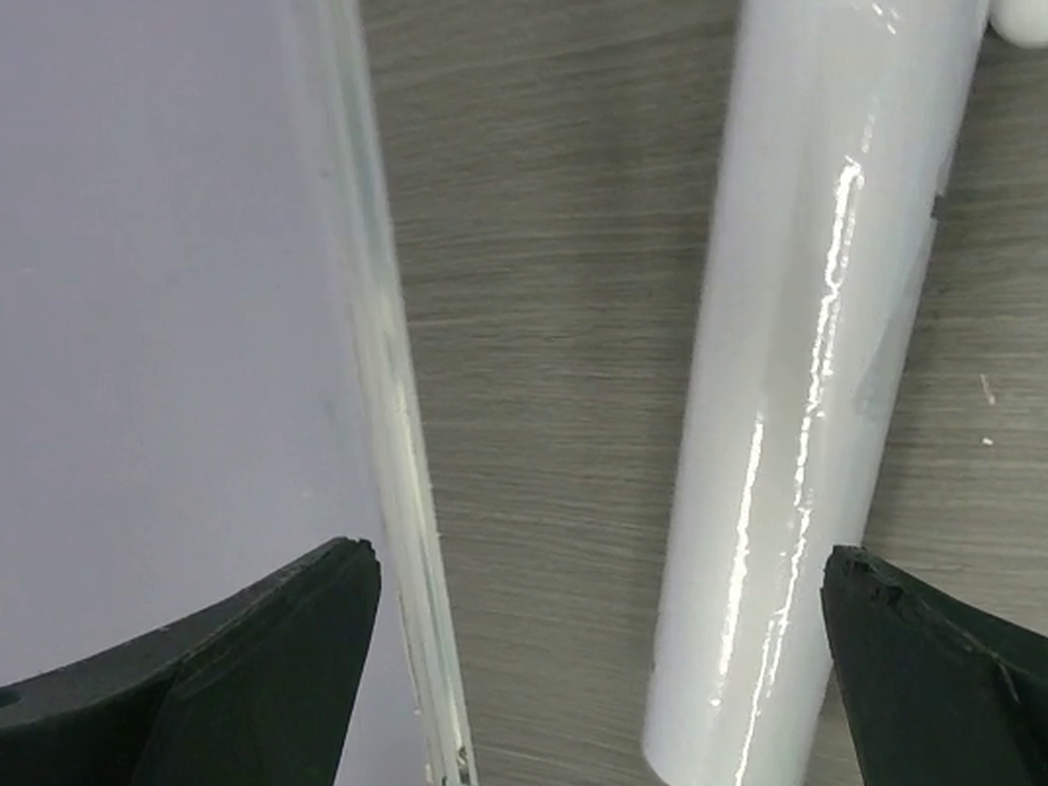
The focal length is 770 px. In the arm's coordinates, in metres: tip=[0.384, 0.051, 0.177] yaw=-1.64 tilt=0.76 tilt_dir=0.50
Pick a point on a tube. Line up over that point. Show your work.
Tube: pixel (851, 85)
Where the gripper would land: (745, 448)
Offset right in the picture ~ 0.024 m
Offset up in the picture ~ 0.098 m
Picture right, in the arm's axes = (cos(yaw), sin(yaw)) = (cos(-1.64), sin(-1.64)) = (-0.069, -0.998)
Picture up, in the arm's axes = (-sin(yaw), cos(yaw)) = (0.998, -0.069)
Move = offset right * picture right + offset up * picture up = 0.024 * (-0.069, -0.998) + 0.098 * (0.998, -0.069) = (0.096, -0.031) m
Target = tip + move = (0.384, 0.051) + (0.096, -0.031) = (0.480, 0.020) m
Distance to move = sqrt(0.096**2 + (-0.031)**2) = 0.101 m
Lined up before the move (within 0.02 m)? 0.101 >= 0.02, so no
